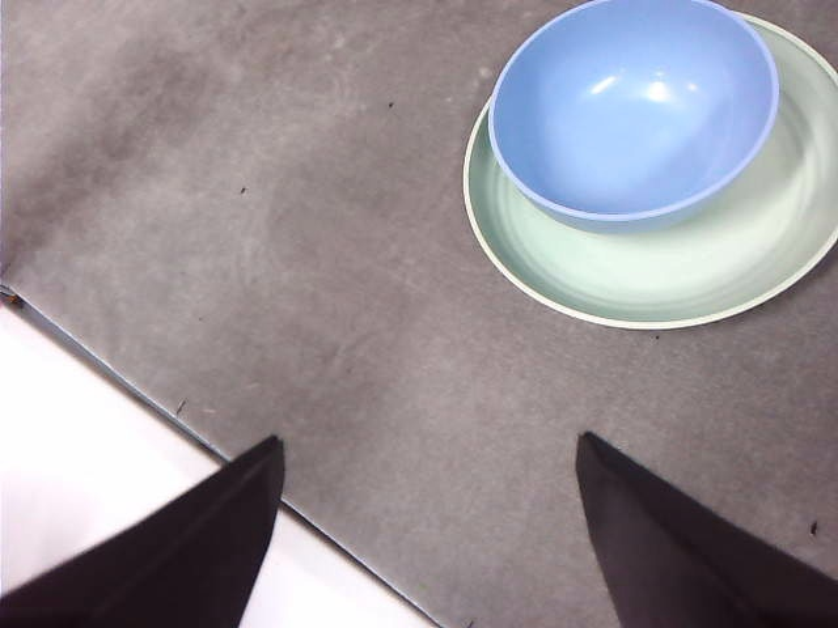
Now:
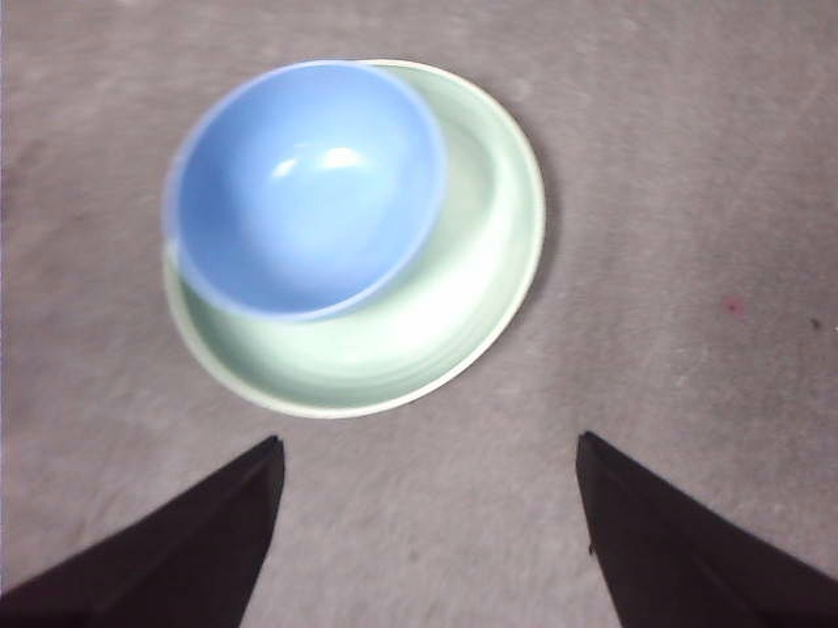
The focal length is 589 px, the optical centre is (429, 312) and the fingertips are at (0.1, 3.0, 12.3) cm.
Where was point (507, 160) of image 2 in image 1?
[826, 132]
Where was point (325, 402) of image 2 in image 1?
[573, 305]
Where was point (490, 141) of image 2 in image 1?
[813, 111]
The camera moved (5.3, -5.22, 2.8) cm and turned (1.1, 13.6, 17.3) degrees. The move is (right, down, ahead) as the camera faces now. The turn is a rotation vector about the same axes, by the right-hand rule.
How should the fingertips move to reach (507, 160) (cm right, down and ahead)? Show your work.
In image 1: (826, 132)
Lens distortion: small
Without the rotation = (826, 132) rotated by (-1.1, -13.6, -17.3) degrees = (589, 84)
Shift in x = 589 - 507 = 82 px
Pixels from centre = 589 - 429 = 160 px
Depth = (focal length * move right - pixels from centre * move ahead) / shift = (589 * 5.3 - 160 * 2.8) / 82 = (3121.7 - 448) / 82 = 2673.7 / 82 = 32.6 cm
Right of the camera = (x - centre x) * depth / focal length = (507 - 429) * 32.6 / 589 = 4.3 cm
Down from the camera = (y - centre y) * depth / focal length = (160 - 312) * 32.6 / 589 = -8.4 cm
Offset = (right, down, depth) - fingertips = (4.3, -8.4, 32.6) - (0.1, 3.0, 12.3) = (4.2, -11.4, 20.3) cm
If I closed now, would that point be between the fingertips? no
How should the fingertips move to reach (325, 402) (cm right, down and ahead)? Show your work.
In image 1: (573, 305)
Lens distortion: small
Without the rotation = (573, 305) rotated by (-1.1, -13.6, -17.3) degrees = (426, 296)
Shift in y = 296 - 402 = -106 px
Pixels from centre = 296 - 312 = -16 px
Depth = (focal length * move down - pixels from centre * move ahead) / shift = (589 * (-5.22) - (-16) * 2.8) / (-106) = (-3074.58 - (-44.8)) / (-106) = -3029.78 / (-106) = 28.6 cm
Right of the camera = (x - centre x) * depth / focal length = (325 - 429) * 28.6 / 589 = -5.0 cm
Down from the camera = (y - centre y) * depth / focal length = (402 - 312) * 28.6 / 589 = 4.4 cm
Offset = (right, down, depth) - fingertips = (-5.0, 4.4, 28.6) - (0.1, 3.0, 12.3) = (-5.1, 1.4, 16.3) cm
If I closed now, would that point be between the fingertips? no
